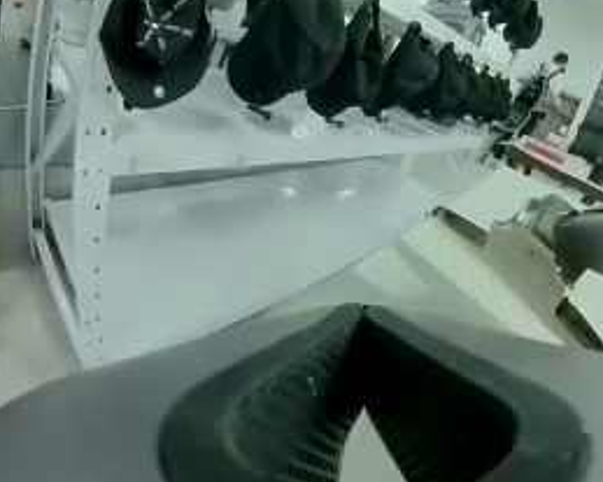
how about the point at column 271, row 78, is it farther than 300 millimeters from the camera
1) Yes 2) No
1
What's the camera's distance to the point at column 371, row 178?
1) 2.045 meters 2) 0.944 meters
1
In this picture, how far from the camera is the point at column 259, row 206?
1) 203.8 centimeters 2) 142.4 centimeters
2
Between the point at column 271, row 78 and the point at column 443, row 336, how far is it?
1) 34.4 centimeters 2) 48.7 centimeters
2
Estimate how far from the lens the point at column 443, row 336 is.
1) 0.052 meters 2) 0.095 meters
2
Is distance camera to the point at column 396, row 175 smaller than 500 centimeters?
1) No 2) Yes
2
